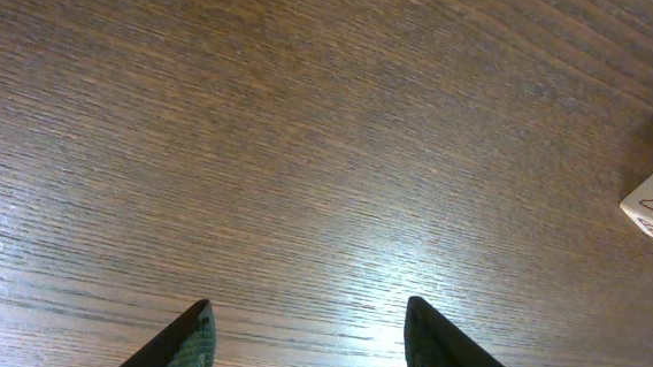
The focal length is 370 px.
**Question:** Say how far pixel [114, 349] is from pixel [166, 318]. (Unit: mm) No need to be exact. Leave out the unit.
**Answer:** 30

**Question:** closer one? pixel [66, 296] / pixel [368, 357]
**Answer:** pixel [66, 296]

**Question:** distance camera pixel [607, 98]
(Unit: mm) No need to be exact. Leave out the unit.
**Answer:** 157

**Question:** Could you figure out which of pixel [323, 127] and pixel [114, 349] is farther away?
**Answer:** pixel [114, 349]

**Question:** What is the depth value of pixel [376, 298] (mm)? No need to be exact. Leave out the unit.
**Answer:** 180

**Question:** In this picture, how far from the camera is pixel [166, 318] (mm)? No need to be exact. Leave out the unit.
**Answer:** 165

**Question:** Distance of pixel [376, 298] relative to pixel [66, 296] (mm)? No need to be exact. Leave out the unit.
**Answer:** 137

